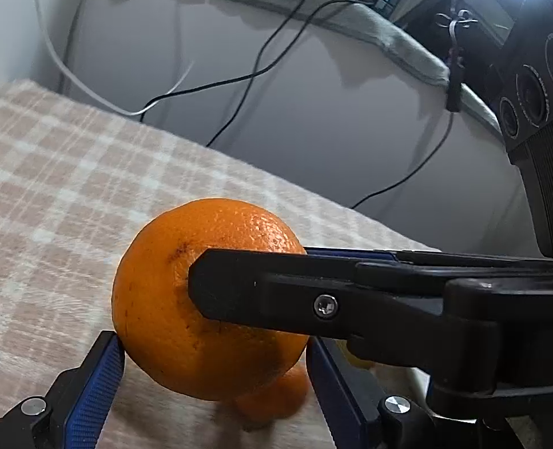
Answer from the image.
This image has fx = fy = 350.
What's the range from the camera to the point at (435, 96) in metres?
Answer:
Approximately 0.453 m.
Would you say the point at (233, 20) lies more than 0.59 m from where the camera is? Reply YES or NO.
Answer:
NO
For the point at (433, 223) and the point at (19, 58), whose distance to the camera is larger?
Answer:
That's the point at (433, 223).
